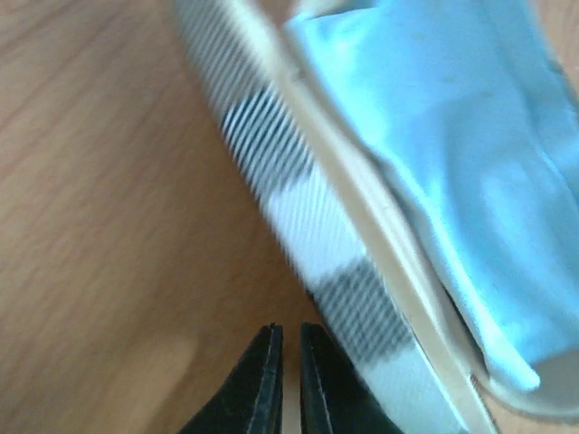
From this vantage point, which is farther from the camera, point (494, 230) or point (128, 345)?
point (494, 230)

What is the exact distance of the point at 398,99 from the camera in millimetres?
136

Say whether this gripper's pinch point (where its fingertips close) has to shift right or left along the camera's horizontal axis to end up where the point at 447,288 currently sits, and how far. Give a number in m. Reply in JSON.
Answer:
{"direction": "right", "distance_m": 0.055}

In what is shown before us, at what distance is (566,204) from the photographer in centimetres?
16.0

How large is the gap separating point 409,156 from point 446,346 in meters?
0.068

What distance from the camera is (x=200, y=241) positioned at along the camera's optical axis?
10.2 cm

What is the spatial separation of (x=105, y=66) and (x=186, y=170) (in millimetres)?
38

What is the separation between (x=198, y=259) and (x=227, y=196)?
0.067 feet

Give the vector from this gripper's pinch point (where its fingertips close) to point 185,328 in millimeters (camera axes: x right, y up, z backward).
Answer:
(-29, 5, -1)

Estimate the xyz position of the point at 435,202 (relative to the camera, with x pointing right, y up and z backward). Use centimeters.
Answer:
(5.6, 0.6, -13.3)

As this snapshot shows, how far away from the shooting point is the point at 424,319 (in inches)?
4.68

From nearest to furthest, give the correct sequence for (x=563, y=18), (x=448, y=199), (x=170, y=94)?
(x=170, y=94), (x=448, y=199), (x=563, y=18)

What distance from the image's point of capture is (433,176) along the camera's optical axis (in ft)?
0.446

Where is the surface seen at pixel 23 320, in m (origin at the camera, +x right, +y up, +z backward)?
(-0.063, -0.025, -0.084)

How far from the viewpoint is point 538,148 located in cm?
16.1

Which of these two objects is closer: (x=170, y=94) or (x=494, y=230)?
(x=170, y=94)

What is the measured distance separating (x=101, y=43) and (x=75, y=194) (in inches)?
1.83

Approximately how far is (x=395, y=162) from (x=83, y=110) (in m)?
0.102

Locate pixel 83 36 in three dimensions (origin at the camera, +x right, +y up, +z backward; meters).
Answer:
(-0.059, 0.053, -0.102)

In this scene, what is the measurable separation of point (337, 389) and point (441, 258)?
7.9cm

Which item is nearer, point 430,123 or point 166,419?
point 166,419

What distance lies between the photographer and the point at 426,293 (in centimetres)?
12.3

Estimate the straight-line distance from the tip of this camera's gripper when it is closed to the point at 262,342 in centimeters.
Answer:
1.6

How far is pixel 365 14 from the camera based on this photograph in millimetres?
137

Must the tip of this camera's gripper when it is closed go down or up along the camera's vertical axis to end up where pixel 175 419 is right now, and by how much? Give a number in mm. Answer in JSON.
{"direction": "down", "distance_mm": 17}

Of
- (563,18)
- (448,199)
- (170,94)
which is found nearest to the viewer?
(170,94)

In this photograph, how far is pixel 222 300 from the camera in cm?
10.1
